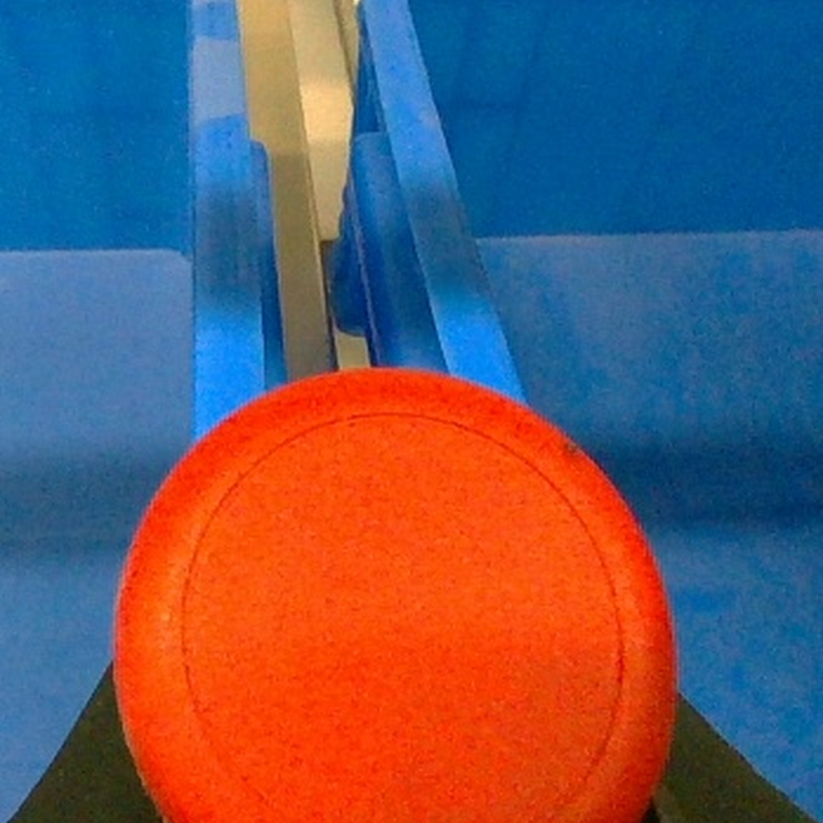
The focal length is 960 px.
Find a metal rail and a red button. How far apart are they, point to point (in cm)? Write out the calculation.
Metal rail: at (272, 119), depth: about 48.9 cm
Red button: at (394, 635), depth: about 6.2 cm
Difference across the image: about 14.1 cm
Depth difference = 48.9 - 6.2 = 42.7 cm
Straight-line distance = sqrt(difference across the image^2 + depth difference^2) = sqrt(14.1^2 + 42.7^2) = 45.0 cm
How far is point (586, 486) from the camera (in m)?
0.066
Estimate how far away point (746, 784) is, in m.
0.068
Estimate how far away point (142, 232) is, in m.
0.431
